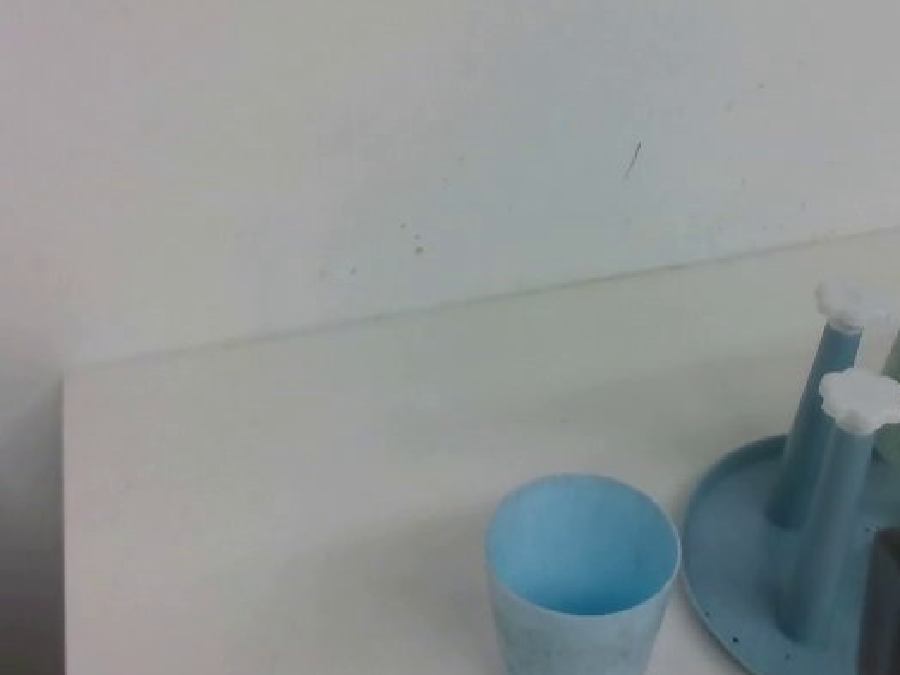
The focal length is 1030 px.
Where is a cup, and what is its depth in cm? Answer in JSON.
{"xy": [581, 550], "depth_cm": 45.5}
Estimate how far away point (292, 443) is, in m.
0.583
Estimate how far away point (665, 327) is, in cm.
69.2
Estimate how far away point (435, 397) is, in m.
0.620
